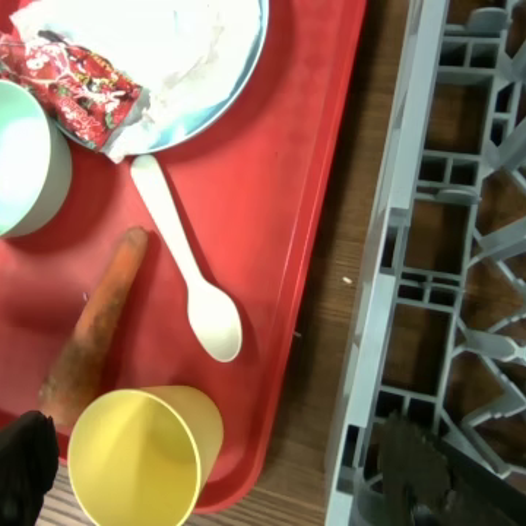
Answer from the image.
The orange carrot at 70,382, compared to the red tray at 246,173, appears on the left side in the image.
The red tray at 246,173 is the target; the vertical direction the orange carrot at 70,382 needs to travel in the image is up.
